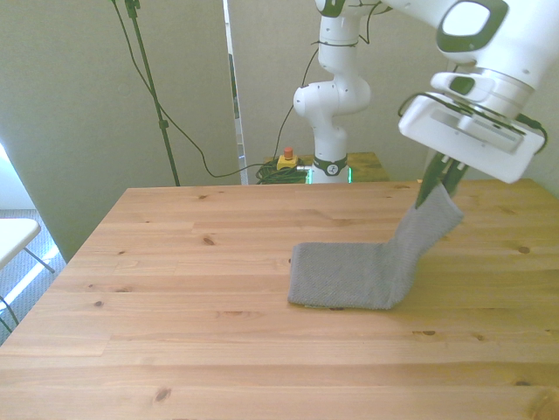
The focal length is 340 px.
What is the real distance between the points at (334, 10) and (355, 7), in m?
0.05
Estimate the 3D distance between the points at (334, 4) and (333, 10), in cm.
1.4
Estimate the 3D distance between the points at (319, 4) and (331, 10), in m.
0.03
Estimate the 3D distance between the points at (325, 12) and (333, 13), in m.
0.02
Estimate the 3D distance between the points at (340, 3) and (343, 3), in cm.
1.0
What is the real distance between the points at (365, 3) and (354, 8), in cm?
2.7
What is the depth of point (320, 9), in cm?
80.4
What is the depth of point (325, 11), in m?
0.80
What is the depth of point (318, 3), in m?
0.80
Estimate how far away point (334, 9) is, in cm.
79.2
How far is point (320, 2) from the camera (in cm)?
79.1
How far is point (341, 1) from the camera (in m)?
0.78
